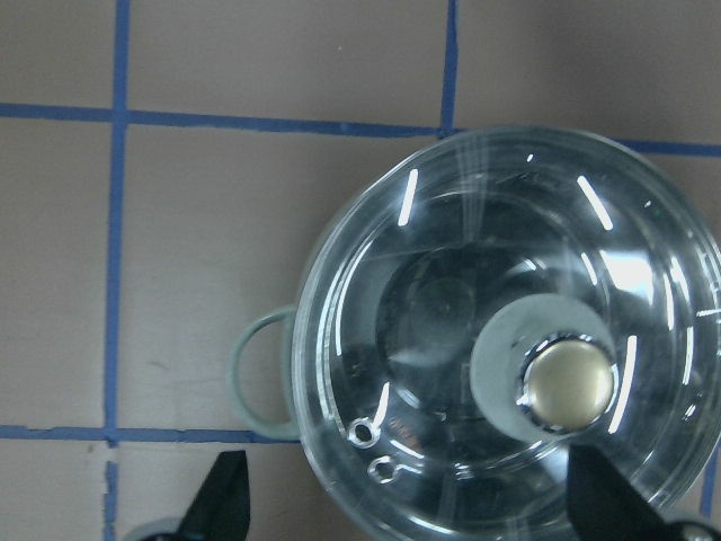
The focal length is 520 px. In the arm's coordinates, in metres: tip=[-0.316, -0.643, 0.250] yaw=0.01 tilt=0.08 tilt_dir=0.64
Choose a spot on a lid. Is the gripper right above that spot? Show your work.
Lid: at (477, 276)
Where the gripper would land: (358, 328)
Gap right in the picture: about 0.078 m
Gap up in the picture: about 0.042 m
Picture right, in the arm's axes = (cos(yaw), sin(yaw)) = (cos(0.01), sin(0.01)) = (1.000, 0.010)
Picture up, in the arm's axes = (-sin(yaw), cos(yaw)) = (-0.010, 1.000)
Move = gap right * picture right + gap up * picture up = 0.078 * (1.000, 0.010) + 0.042 * (-0.010, 1.000) = (0.078, 0.043) m
Goal = tip + move = (-0.316, -0.643) + (0.078, 0.043) = (-0.238, -0.600) m
Distance to move = sqrt(0.078^2 + 0.043^2) = 0.089 m
Lined up (within 0.02 m)? 0.089 >= 0.02, so no
